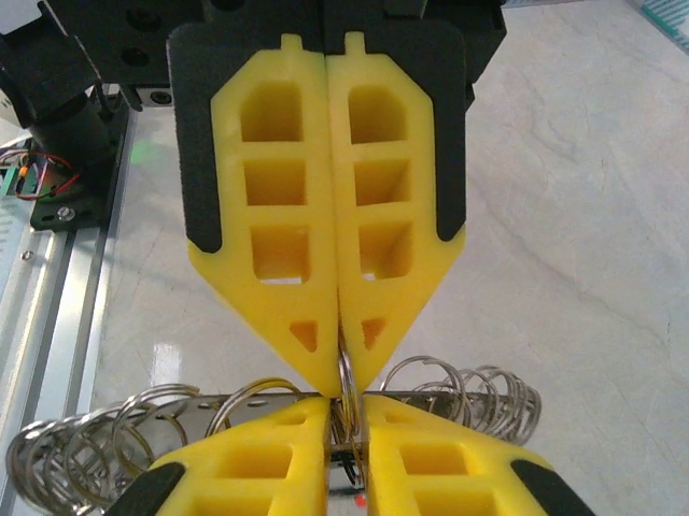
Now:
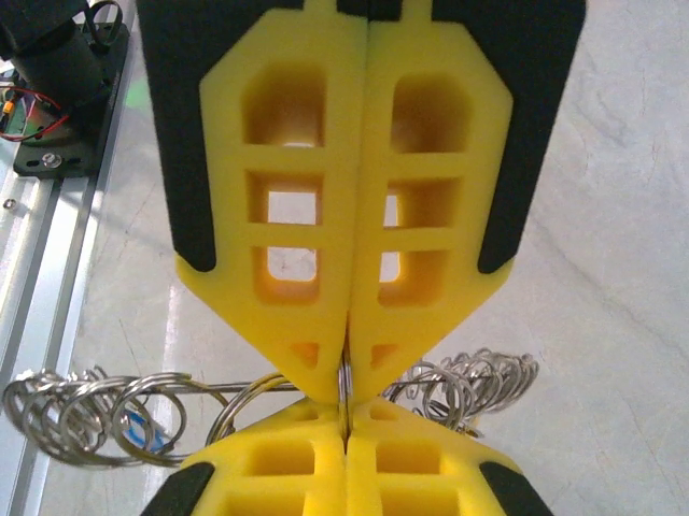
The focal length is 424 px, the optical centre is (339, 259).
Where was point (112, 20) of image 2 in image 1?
[116, 92]
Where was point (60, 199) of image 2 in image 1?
[75, 248]
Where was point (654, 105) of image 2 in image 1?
[597, 128]
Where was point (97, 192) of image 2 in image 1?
[109, 239]
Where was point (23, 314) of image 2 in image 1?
[44, 354]
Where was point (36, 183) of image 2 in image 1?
[51, 236]
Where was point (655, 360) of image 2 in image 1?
[631, 342]
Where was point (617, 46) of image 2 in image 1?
[559, 83]
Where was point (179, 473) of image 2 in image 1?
on the gripper
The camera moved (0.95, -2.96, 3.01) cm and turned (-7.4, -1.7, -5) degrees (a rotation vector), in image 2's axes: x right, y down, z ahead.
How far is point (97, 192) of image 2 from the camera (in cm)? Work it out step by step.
In image 1: (109, 239)
Lens distortion: small
Corrected for the turn = (109, 239) rotated by (7.4, 1.7, 5) degrees = (126, 165)
Disparity in x = 126 - 97 = 29 px
Pixels from centre = 126 - 339 = -213 px
Depth = (focal length * move right - pixels from centre * move ahead) / disparity = (424 * 0.95 - (-213) * 3.01) / 29 = (402.8 - (-641.13)) / 29 = 1043.93 / 29 = 36.0 cm
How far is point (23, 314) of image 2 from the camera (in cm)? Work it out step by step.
In image 1: (44, 354)
Lens distortion: small
Corrected for the turn = (44, 354) rotated by (7.4, 1.7, 5) degrees = (62, 272)
Disparity in y = 272 - 314 = -42 px
Pixels from centre = 272 - 259 = 13 px
Depth = (focal length * move down - pixels from centre * move ahead) / disparity = (424 * (-2.96) - 13 * 3.01) / (-42) = (-1255.04 - 39.13) / (-42) = -1294.17 / (-42) = 30.8 cm
